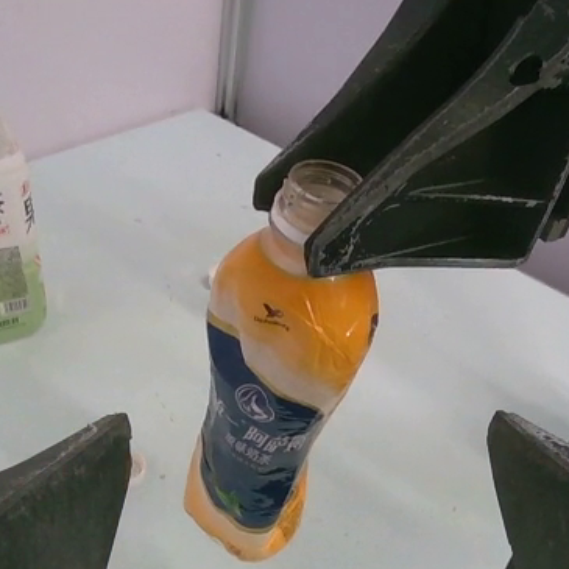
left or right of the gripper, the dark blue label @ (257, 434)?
Left.
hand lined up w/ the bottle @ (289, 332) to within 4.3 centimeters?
Yep.
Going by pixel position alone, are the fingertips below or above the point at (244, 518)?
Above.
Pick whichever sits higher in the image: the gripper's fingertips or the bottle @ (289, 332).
The bottle @ (289, 332).
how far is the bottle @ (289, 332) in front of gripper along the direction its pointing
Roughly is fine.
5 centimeters.
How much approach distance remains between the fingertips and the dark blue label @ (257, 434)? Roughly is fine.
5 centimeters.
